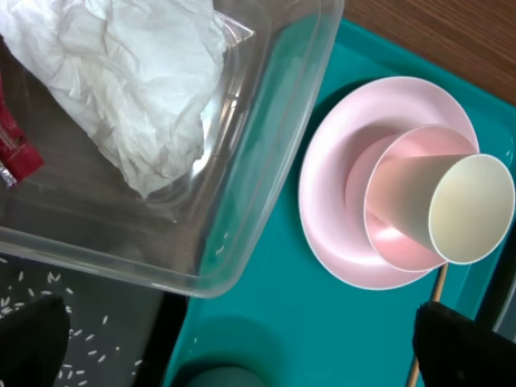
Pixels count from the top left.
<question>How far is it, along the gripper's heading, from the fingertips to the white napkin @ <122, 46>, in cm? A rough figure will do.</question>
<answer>I'd say 17 centimetres.</answer>
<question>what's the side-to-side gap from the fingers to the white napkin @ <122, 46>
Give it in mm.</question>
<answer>74 millimetres to the left, roughly.</answer>
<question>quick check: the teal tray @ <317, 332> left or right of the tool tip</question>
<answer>The teal tray @ <317, 332>? right.</answer>
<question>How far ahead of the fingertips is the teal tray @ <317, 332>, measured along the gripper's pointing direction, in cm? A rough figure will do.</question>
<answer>About 17 centimetres.</answer>
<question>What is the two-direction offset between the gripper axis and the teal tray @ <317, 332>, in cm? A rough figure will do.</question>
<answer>Move the gripper 7 centimetres to the right and 20 centimetres down.</answer>
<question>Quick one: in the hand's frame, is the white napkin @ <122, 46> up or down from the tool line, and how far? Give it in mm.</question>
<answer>Move the gripper 53 millimetres up.</answer>
